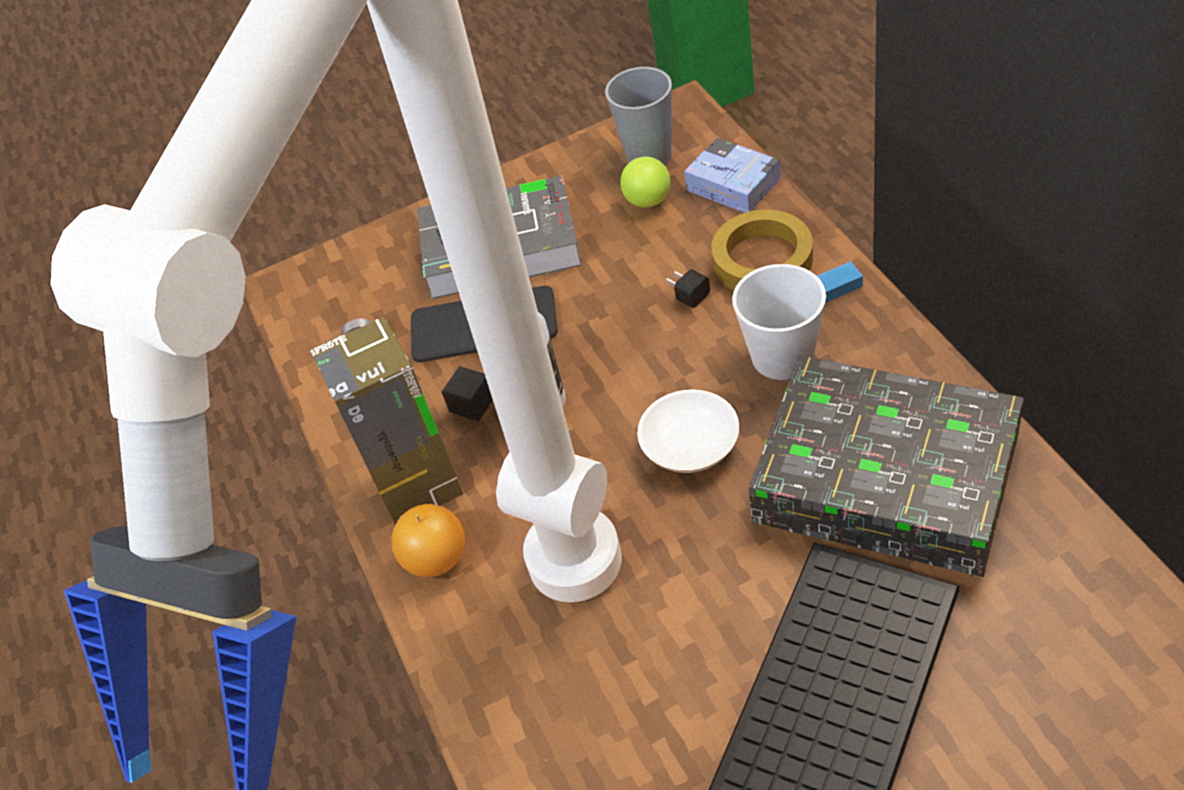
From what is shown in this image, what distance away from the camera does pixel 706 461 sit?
123.1 cm

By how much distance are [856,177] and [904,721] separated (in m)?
1.718

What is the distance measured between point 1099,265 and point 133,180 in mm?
2218

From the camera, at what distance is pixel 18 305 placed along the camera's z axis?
8.949 feet

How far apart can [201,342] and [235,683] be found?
0.607ft

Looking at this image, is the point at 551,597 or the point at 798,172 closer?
the point at 551,597

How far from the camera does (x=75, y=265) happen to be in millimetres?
654

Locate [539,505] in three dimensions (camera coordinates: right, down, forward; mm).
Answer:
(-43, 91, 1066)

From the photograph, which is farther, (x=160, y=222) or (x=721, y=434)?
(x=721, y=434)

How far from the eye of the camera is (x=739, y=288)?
125.7 centimetres

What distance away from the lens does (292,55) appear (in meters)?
0.662

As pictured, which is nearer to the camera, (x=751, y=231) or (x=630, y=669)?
(x=630, y=669)

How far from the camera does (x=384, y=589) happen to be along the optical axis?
120.2 centimetres

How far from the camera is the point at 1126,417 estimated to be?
156.5 cm

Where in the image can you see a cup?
(777, 309)

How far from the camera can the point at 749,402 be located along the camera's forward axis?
1.274 meters

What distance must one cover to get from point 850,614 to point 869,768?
0.136 meters

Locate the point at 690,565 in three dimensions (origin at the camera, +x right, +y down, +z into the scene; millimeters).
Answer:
(89, 154, 1166)

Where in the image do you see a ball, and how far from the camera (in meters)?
(645, 181), 1.436 meters
